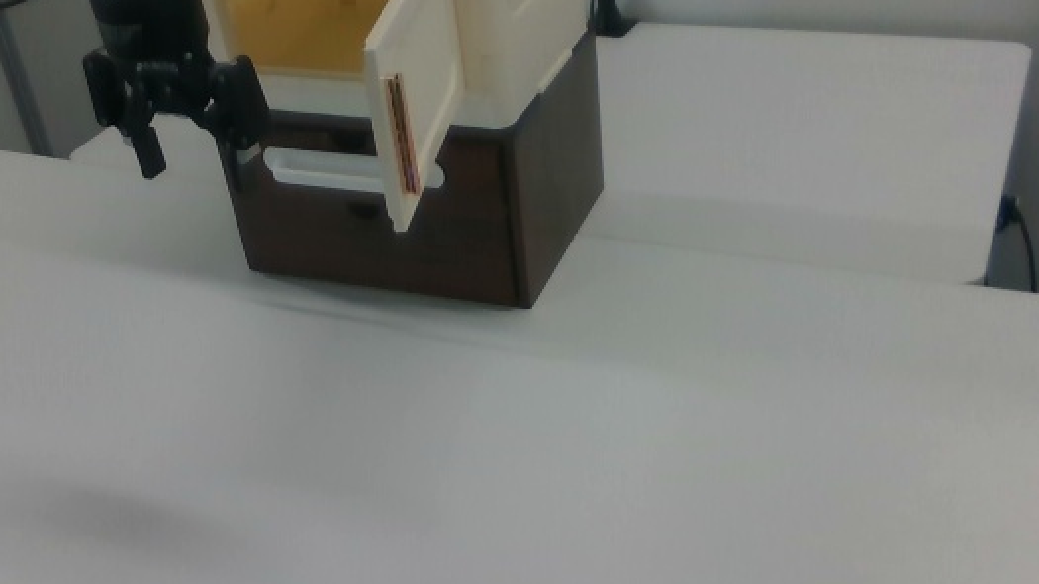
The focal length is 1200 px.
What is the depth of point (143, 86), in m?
0.88
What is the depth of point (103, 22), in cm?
83.6
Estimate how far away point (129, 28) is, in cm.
82.7
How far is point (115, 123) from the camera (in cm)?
93.3
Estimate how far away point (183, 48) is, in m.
0.84
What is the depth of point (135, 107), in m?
0.90
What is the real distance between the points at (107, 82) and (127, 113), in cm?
3.1
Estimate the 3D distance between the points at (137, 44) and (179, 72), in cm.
4.0
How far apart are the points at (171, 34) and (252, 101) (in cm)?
7.3
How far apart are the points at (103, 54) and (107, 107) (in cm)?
4.1
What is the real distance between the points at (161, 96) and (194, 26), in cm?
6.6
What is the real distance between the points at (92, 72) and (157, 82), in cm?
6.3
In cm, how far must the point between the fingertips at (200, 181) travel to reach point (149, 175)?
4.5
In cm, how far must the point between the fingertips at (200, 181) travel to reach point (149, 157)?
4.7
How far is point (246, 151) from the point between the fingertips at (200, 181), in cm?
6.4
